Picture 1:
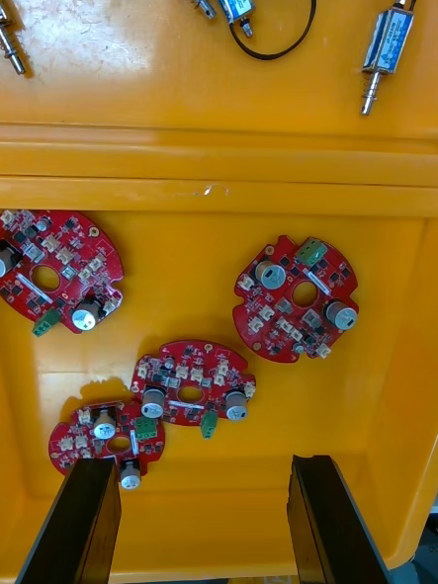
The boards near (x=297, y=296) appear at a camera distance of 28 centimeters.
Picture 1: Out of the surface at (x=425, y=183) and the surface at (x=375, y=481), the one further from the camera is the surface at (x=375, y=481).
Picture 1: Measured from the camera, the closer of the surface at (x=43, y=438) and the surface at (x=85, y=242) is the surface at (x=85, y=242).
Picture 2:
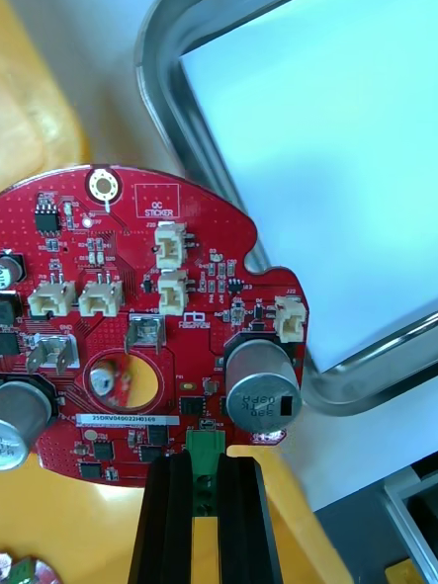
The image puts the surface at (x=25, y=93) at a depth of 14 centimeters.
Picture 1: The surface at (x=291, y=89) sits 23 centimeters from the camera.
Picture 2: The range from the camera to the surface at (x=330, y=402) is 25 centimeters.
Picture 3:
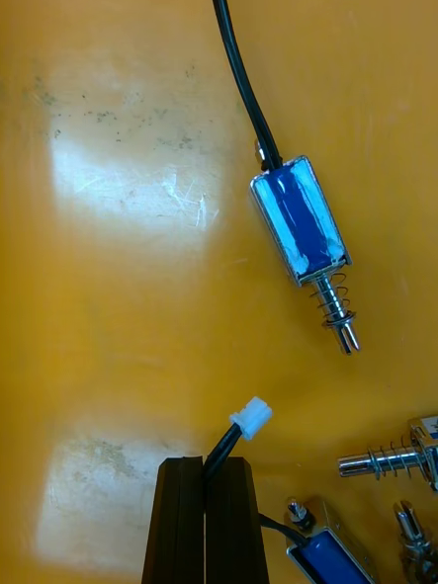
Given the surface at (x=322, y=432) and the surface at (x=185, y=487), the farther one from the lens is the surface at (x=322, y=432).
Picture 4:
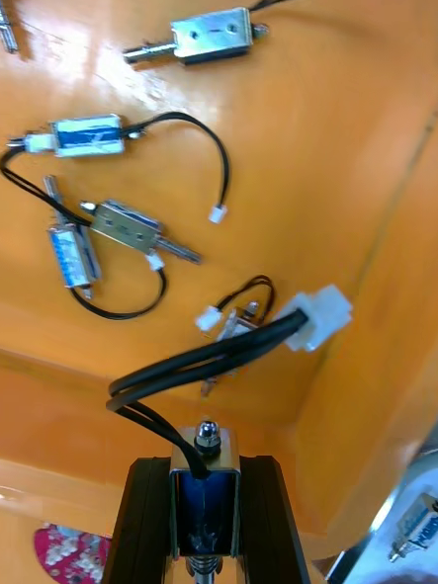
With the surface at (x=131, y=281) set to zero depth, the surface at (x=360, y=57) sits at -3 centimeters.
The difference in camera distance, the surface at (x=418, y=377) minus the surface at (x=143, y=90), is -2 centimeters.
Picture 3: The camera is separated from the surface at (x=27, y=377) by 12 centimeters.
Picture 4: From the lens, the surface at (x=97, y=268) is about 19 centimeters away.
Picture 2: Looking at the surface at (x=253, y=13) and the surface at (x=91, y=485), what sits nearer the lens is the surface at (x=253, y=13).
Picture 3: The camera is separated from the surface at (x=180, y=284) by 12 centimeters.
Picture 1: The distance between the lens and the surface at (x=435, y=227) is 26 centimeters.
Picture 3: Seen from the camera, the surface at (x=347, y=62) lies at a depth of 10 centimeters.
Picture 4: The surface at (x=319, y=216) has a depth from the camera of 19 centimeters.
